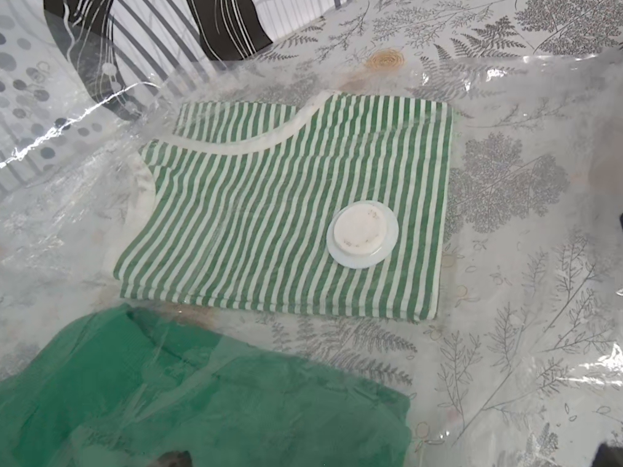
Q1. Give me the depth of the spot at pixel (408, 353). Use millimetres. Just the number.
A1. 258

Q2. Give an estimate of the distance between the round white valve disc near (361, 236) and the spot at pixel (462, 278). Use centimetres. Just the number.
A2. 8.0

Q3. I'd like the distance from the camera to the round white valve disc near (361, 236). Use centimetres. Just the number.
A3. 30.9

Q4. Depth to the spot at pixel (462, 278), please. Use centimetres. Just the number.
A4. 27.1

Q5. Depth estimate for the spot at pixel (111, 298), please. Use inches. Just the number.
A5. 13.9

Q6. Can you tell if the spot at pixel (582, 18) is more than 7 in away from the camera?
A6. yes

